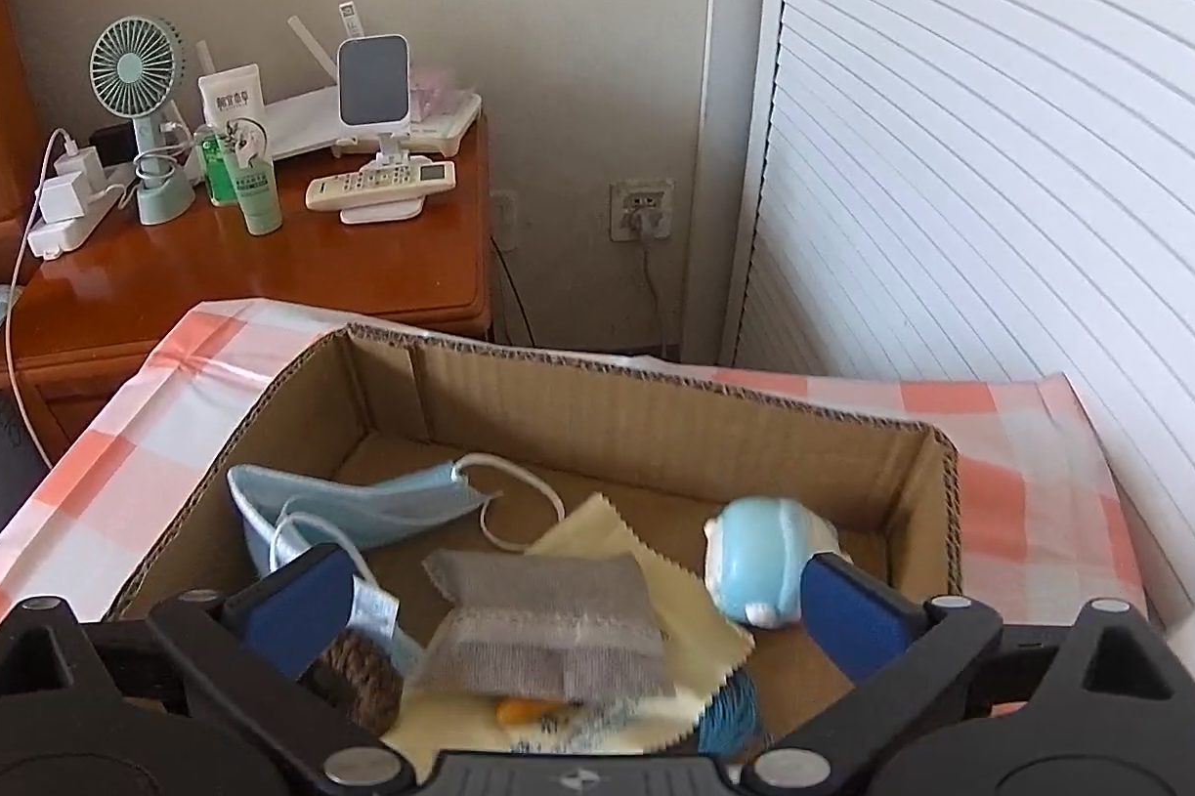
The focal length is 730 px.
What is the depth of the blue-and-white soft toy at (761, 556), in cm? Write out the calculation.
Real size ≈ 4.6 cm
Edge pixels: (727, 616), (793, 500)
Size in the image = √((793 - 727)² + (616 - 500)²) = 133 px
Depth = focal length · real size / size in the image = 730 · 4.6 / 133 = 25.2 cm
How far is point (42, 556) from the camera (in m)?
0.287
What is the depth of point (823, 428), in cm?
26.0
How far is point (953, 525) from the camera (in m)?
0.215
